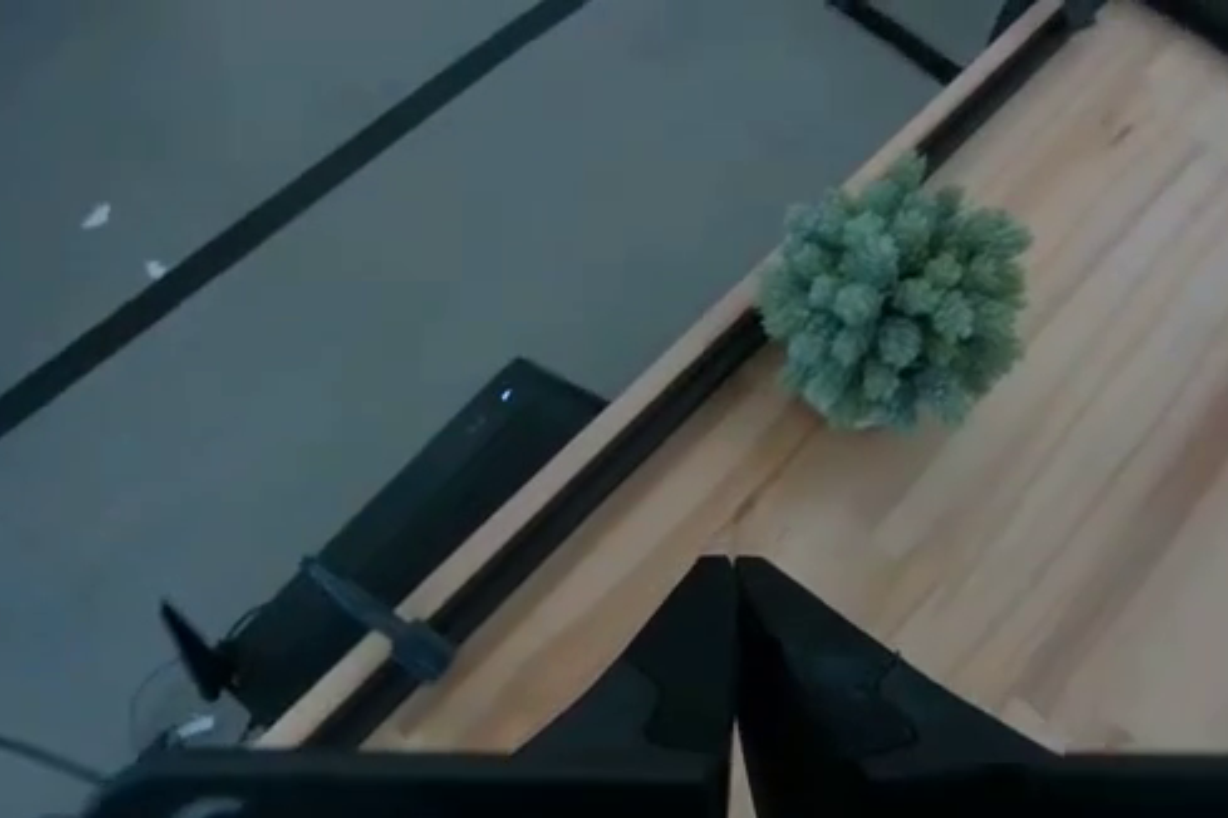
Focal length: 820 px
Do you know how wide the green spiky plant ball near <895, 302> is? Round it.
approx. 14 cm

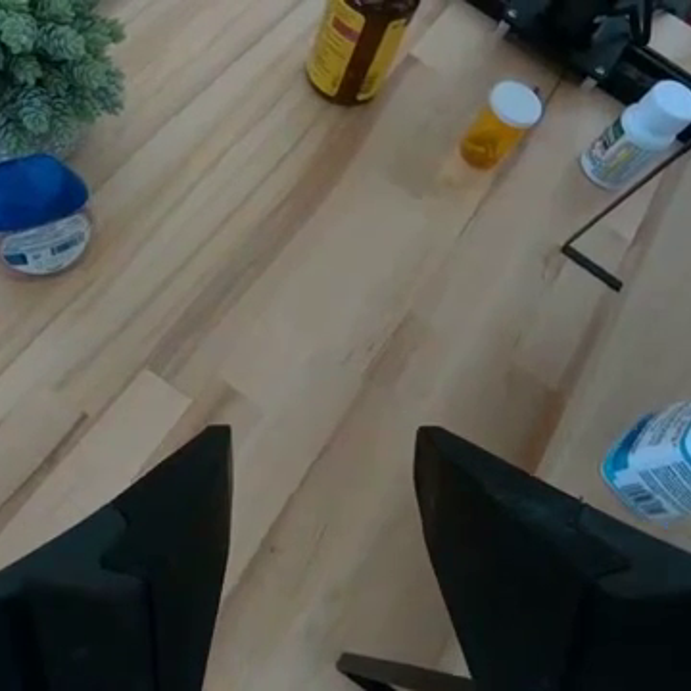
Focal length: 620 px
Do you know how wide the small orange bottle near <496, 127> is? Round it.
approx. 4 cm

